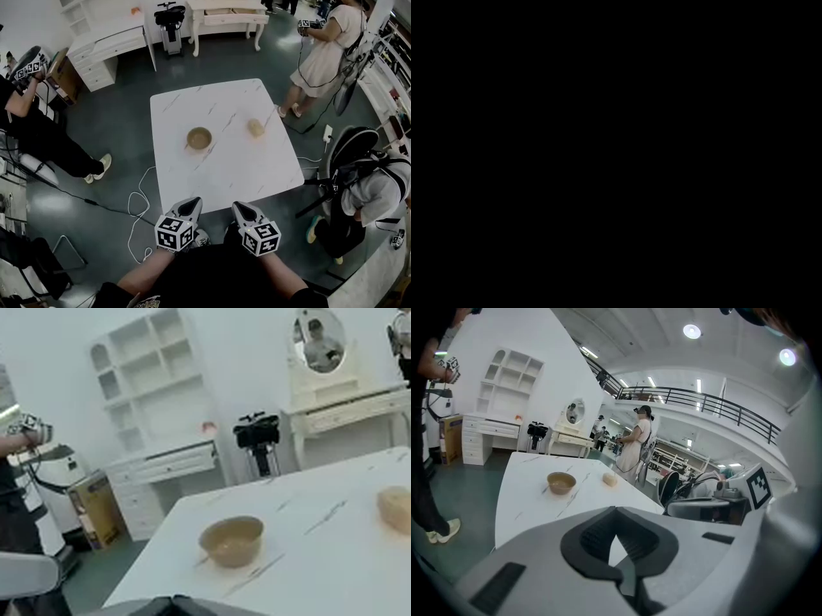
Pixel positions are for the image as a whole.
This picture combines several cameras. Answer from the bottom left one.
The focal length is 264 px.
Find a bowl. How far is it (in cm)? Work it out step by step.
Location: (233, 541)
Edge pixels: (205, 550), (261, 536)
Size in pixels = √((261 − 205)² + (550 − 536)²) = 58 px
Actual size ≈ 10.5 cm
Depth = focal length × actual size / size in pixels = 264 × 10.5 / 58 = 47.8 cm
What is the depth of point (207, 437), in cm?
207.3
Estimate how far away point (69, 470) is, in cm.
253.9
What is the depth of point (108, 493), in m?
2.596
